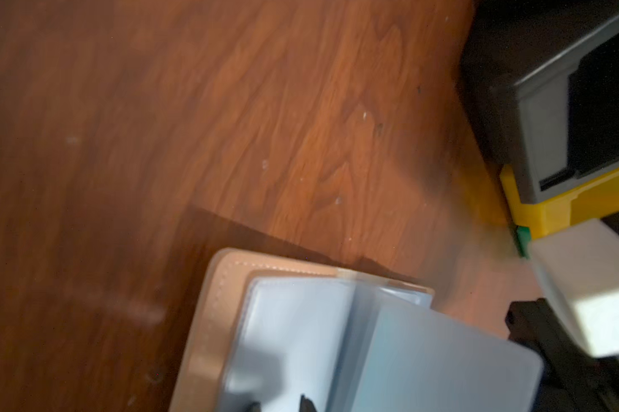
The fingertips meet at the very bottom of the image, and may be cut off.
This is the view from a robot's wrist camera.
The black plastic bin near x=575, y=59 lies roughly 17.3 centimetres from the fingertips.
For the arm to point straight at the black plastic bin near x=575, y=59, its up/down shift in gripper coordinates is 10.0 centimetres up.
